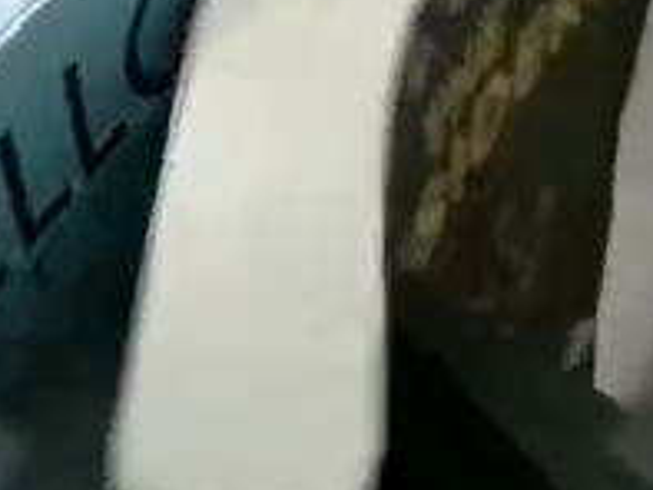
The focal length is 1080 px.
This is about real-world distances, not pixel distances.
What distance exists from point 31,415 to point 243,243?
1.9 centimetres

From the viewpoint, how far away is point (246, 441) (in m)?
0.07

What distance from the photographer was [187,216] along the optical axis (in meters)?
0.07

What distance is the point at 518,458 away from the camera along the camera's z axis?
0.07m

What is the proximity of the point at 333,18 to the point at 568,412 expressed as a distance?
3.3 centimetres

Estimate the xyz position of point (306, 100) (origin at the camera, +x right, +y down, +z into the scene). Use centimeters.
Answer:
(-0.2, -1.1, 7.8)

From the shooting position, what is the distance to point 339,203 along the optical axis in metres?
0.07

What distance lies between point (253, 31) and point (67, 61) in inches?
0.60

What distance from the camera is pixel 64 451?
0.225 ft

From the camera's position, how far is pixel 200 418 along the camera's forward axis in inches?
2.65

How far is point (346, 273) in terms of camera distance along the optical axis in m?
0.07

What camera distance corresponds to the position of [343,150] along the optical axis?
3.00 inches

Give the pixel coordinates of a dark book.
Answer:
(545,48)

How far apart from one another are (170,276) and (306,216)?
0.01 meters

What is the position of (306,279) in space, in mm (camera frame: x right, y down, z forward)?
(-2, 2, 72)
